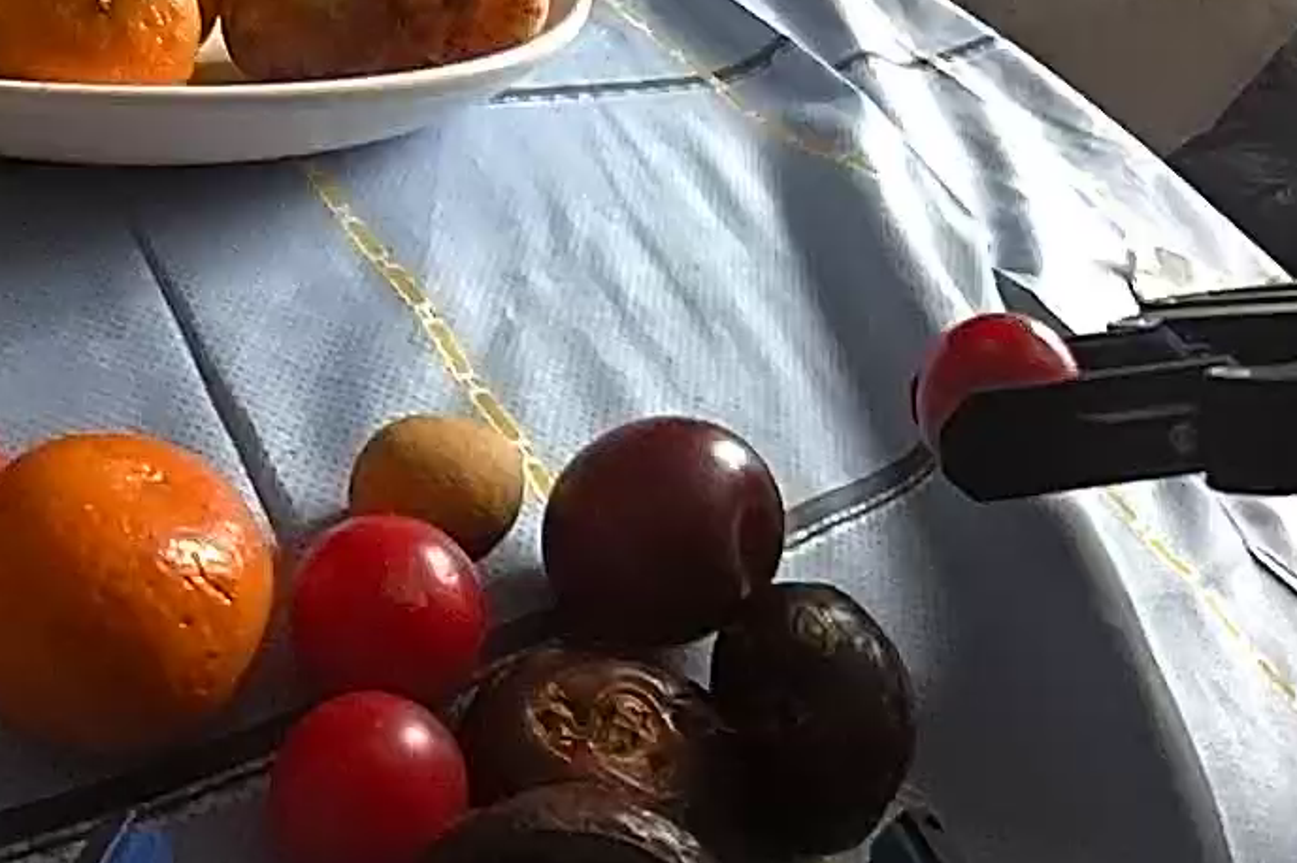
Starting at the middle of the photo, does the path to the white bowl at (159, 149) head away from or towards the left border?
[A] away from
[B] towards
[B] towards
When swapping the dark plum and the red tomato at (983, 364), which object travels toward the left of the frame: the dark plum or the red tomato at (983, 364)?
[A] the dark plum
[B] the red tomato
[B] the red tomato
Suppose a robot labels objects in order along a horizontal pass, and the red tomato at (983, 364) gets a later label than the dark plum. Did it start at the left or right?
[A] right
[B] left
[B] left
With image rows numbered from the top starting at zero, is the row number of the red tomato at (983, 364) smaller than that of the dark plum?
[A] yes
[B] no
[A] yes
